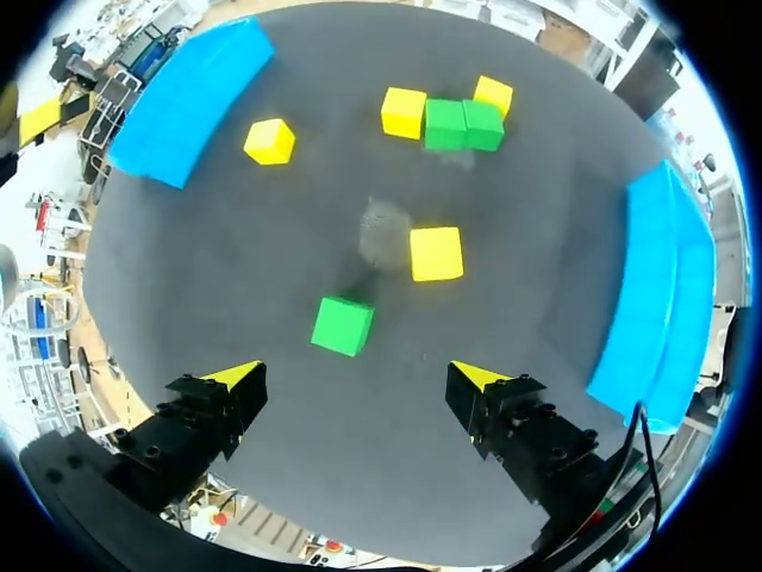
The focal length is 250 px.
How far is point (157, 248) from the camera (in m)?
0.215
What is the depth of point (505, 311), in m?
0.156
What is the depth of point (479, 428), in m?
0.070
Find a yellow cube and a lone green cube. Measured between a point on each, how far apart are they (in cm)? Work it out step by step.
Yellow cube: at (437, 253), depth: about 13.9 cm
Lone green cube: at (343, 325), depth: about 14.6 cm
Difference across the image: about 6.8 cm
Depth difference = 14.6 - 13.9 = 0.7 cm
Straight-line distance = sqrt(difference across the image^2 + depth difference^2) = sqrt(6.8^2 + 0.7^2) = 6.8 cm
